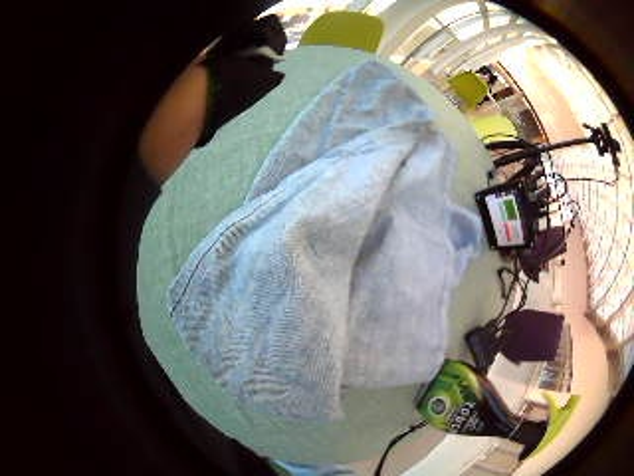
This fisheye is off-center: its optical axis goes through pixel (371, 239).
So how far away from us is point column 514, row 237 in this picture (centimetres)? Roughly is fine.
24 centimetres.
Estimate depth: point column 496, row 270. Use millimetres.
299 millimetres.
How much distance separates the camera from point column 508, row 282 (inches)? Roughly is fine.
13 inches.
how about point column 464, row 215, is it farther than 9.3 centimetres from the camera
Yes.
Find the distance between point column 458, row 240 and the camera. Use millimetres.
210 millimetres.
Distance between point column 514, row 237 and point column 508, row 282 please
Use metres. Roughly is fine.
0.18 metres.
